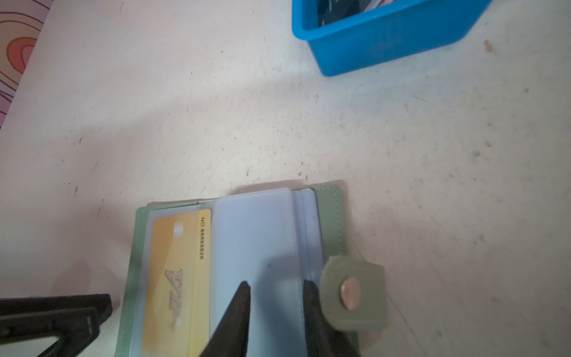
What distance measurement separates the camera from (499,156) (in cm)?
9.0

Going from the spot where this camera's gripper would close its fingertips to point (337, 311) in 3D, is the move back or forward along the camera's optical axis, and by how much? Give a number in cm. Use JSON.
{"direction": "back", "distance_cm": 3.1}

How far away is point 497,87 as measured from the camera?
0.315 ft

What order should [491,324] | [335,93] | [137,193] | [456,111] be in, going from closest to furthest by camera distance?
1. [491,324]
2. [456,111]
3. [335,93]
4. [137,193]

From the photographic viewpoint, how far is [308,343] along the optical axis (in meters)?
0.083

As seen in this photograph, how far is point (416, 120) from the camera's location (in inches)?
4.17

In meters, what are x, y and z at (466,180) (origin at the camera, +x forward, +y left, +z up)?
(0.092, -0.089, -0.001)

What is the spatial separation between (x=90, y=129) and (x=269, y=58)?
23.6 centimetres

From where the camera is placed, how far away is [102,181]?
203mm

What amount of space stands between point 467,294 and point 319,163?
85 mm

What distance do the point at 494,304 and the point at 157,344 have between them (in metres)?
0.173

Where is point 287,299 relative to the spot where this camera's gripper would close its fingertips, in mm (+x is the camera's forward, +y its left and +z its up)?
(2, -8, -5)

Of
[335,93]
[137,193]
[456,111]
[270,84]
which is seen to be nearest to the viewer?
[456,111]

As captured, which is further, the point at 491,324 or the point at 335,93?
the point at 335,93

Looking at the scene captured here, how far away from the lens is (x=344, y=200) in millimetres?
110

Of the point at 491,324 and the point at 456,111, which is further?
the point at 456,111

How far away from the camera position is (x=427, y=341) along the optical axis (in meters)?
0.085

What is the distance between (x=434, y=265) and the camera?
89 millimetres

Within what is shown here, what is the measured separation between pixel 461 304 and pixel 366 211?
0.049 meters

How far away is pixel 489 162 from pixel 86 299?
0.251 metres

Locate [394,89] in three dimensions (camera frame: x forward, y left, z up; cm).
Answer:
(11.4, -6.9, 4.7)

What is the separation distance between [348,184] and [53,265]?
293 millimetres

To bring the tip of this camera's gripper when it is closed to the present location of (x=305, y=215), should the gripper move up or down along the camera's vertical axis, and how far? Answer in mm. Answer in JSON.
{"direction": "up", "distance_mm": 32}

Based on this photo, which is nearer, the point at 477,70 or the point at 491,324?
the point at 491,324

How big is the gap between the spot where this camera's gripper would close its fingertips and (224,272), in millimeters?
32

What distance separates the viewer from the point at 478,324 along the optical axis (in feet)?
0.262

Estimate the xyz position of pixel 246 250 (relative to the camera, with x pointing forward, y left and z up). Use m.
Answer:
(0.110, 0.015, -0.037)
